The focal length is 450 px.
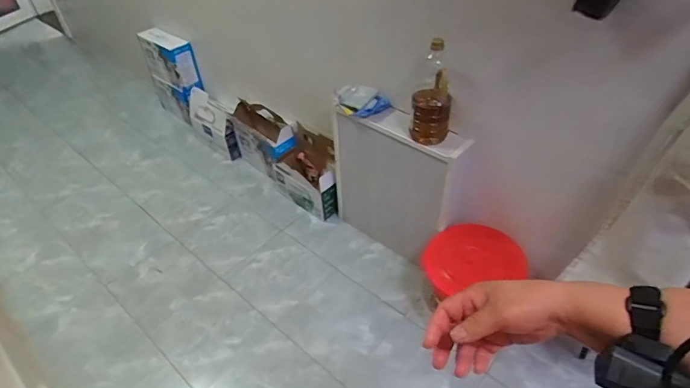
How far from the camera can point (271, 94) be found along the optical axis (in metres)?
2.091

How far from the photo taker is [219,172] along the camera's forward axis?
200.0 cm

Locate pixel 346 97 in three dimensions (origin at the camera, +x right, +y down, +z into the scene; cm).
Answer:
(0.5, -30.5, 142.2)

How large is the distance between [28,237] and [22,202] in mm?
263

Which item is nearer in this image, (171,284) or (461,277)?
(461,277)

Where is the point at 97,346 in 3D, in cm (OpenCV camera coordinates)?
(-79.1, 48.7, 143.4)

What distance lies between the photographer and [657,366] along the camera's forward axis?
0.359 meters

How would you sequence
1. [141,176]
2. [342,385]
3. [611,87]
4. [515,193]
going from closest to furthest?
[611,87] < [515,193] < [342,385] < [141,176]

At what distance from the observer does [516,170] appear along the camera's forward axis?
1.154 m

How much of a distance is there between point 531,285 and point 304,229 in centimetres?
144.6

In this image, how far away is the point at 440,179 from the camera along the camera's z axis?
1.284 metres

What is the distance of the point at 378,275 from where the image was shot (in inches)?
62.08

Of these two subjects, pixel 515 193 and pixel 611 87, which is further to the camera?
pixel 515 193

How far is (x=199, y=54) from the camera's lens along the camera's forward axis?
2079 mm

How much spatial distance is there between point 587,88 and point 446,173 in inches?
16.52

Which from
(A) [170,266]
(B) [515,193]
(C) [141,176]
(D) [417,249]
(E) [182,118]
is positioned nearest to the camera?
(B) [515,193]

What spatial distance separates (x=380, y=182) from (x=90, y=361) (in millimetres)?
1054

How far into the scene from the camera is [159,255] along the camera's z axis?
68.26 inches

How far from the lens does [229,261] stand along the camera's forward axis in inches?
65.89

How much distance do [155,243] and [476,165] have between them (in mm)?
1273

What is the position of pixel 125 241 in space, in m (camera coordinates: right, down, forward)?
(-0.888, 0.191, 1.814)

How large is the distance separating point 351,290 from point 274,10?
3.624ft
